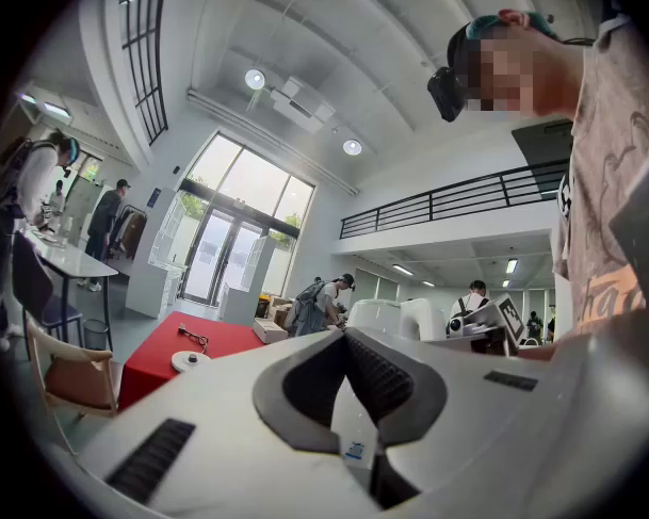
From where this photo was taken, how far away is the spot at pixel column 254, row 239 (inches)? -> Somewhere near 154.9 in.
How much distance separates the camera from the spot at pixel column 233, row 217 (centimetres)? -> Somewhere near 367.7 cm.
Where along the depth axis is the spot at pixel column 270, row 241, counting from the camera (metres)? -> Maybe 3.060 m.
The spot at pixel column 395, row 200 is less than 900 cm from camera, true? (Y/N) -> Y
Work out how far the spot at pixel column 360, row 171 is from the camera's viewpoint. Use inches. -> It's roughly 195.8 in from the lens.
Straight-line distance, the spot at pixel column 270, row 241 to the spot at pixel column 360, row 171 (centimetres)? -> They're about 401.5 cm apart.
